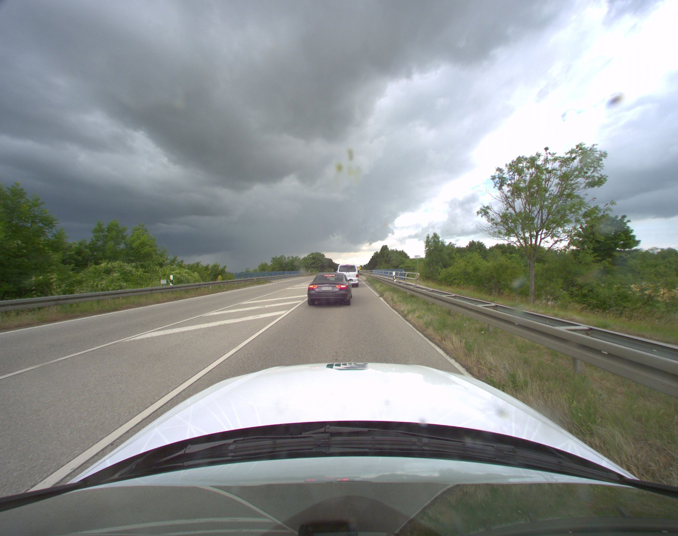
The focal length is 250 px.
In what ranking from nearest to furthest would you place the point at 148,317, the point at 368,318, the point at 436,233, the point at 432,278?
the point at 368,318, the point at 148,317, the point at 432,278, the point at 436,233

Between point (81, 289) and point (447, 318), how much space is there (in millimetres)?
15557

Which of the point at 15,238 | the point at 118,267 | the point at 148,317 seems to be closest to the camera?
the point at 148,317

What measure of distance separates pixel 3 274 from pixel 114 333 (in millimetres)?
7995

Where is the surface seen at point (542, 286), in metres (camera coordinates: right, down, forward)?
(8.76, 0.86, 11.17)

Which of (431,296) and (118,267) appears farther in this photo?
(118,267)

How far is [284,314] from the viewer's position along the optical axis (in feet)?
28.8

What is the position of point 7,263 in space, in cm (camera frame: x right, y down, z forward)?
(-1278, -11, 963)

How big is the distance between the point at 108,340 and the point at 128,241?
16.0m

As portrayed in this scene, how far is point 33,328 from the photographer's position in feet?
23.2

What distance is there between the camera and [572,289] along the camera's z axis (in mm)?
10808

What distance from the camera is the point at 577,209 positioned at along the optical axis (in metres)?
10.3

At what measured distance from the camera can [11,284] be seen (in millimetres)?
9765

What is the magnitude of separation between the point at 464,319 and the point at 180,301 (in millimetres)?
13058

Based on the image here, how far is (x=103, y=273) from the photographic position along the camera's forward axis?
1584cm

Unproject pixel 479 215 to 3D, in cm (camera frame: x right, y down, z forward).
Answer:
(680, -252, 1269)

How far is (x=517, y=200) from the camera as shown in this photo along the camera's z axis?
12123mm

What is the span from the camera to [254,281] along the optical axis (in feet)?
85.2

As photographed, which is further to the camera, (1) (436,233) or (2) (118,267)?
(1) (436,233)

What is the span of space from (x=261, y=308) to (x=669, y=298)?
44.1ft

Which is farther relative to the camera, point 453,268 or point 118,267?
point 453,268

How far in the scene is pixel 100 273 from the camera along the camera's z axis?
15291 mm

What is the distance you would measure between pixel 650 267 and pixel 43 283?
72.3ft
